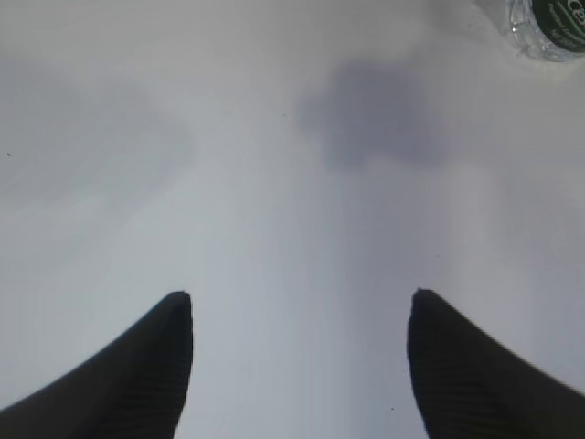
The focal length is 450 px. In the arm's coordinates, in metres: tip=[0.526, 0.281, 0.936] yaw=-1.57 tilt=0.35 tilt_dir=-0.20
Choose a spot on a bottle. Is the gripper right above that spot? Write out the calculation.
Bottle: at (547, 27)
Spot straight below the gripper: (278, 248)
Gap right in the picture ≈ 0.148 m
Gap up in the picture ≈ 0.127 m
Picture right, in the arm's axes = (cos(yaw), sin(yaw)) = (cos(-1.57), sin(-1.57)) = (0.001, -1.000)
Picture up, in the arm's axes = (-sin(yaw), cos(yaw)) = (1.000, 0.001)
Move = gap right × picture right + gap up × picture up = 0.148 × (0.001, -1.000) + 0.127 × (1.000, 0.001) = (0.127, -0.148) m
Goal = tip + move = (0.526, 0.281) + (0.127, -0.148) = (0.653, 0.133) m
Distance to move = √(0.127² + (-0.148)²) = 0.195 m
Lined up (within 0.02 m)? 0.195 ≥ 0.02, so no
